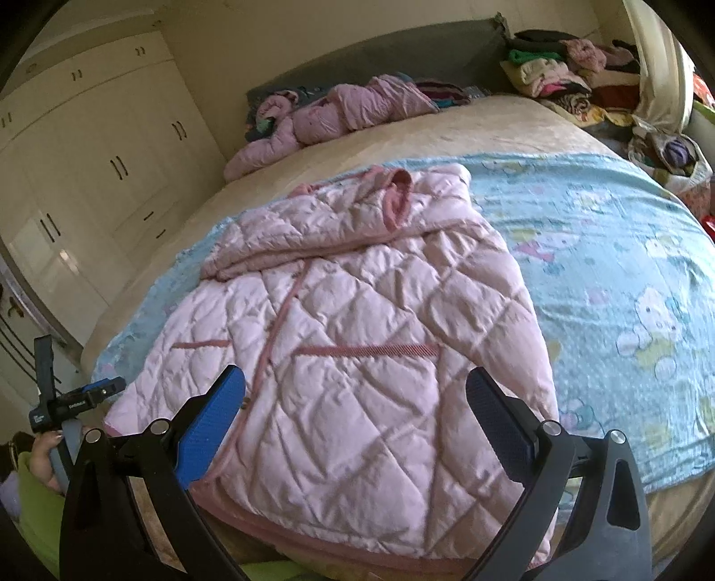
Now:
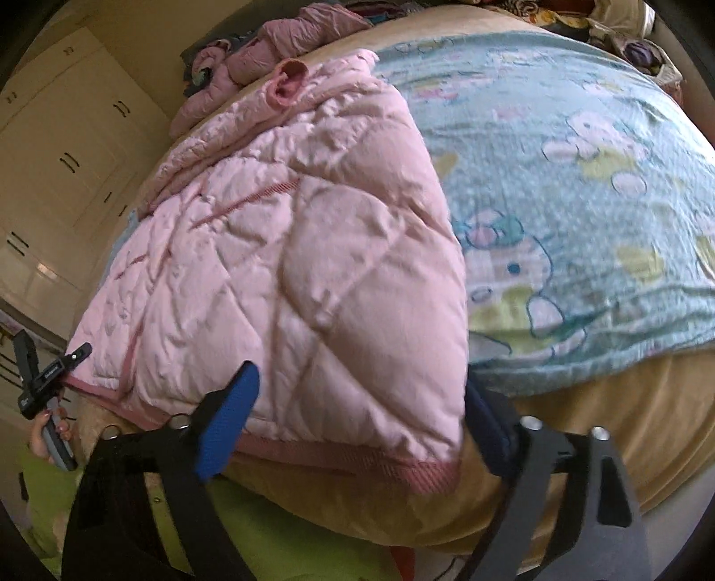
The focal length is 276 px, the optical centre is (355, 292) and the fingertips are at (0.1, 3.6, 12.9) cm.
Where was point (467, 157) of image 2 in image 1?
[566, 347]
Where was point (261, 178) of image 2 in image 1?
[392, 325]
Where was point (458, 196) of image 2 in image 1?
[558, 386]
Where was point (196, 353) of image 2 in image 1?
[349, 497]
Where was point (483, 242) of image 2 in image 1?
[569, 425]
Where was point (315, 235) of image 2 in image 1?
[475, 425]
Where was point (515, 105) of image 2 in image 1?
[600, 283]
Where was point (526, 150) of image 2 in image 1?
[606, 344]
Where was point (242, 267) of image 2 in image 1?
[397, 430]
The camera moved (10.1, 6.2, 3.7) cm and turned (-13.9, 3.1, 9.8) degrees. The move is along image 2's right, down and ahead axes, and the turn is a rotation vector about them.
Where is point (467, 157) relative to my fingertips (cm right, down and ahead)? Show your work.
In image 1: (566, 347)
Lens distortion: too large to triangulate
Estimated depth: about 16.0 cm
Right of the camera: about 7.6 cm
Down from the camera: about -9.3 cm
From the fingertips = (right, down, depth) - fingertips = (7.6, -9.3, 16.0) - (0.1, 3.6, 12.9) = (7.5, -12.9, 3.1) cm
Would closing now pinch that exact spot? no
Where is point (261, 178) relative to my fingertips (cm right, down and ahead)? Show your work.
In image 1: (392, 325)
Lens distortion: too large to triangulate
Estimated depth: about 21.1 cm
Right of the camera: about -8.0 cm
Down from the camera: about -9.8 cm
From the fingertips = (right, down, depth) - fingertips = (-8.0, -9.8, 21.1) - (0.1, 3.6, 12.9) = (-8.1, -13.4, 8.2) cm
Would closing now pinch that exact spot? no
